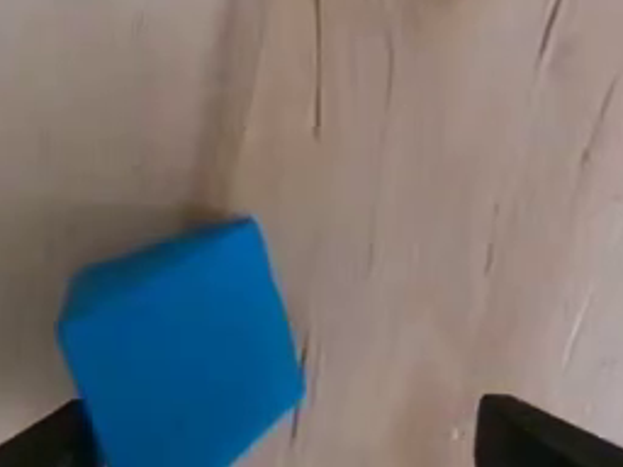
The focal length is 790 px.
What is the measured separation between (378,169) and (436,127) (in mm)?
11

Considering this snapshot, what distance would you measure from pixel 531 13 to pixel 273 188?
0.047m

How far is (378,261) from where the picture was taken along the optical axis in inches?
4.89

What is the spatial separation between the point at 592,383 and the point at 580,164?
37 mm

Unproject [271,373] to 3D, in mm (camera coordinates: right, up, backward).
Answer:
(-6, -20, -110)

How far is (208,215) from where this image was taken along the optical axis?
11.6cm

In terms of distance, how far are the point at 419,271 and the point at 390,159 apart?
18 millimetres

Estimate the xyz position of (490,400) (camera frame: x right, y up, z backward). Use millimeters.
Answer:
(23, -22, -106)

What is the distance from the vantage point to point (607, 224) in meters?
0.133

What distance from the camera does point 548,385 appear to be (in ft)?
0.444

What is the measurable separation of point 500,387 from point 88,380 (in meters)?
0.072

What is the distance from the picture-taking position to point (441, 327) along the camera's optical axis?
0.422 feet

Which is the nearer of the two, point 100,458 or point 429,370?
point 100,458

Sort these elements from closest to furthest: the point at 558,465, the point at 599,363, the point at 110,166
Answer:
the point at 558,465 < the point at 110,166 < the point at 599,363

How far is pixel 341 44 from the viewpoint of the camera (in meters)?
0.118

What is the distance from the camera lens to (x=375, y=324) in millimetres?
126

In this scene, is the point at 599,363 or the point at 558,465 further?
the point at 599,363

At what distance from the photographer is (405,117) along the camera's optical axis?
4.80 inches

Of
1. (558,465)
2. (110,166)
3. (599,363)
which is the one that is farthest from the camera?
(599,363)

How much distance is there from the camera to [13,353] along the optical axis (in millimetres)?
112

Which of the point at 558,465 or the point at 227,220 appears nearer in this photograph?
the point at 558,465

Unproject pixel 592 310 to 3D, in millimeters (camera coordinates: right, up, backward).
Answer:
(46, -13, -135)

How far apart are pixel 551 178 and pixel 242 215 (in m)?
0.049
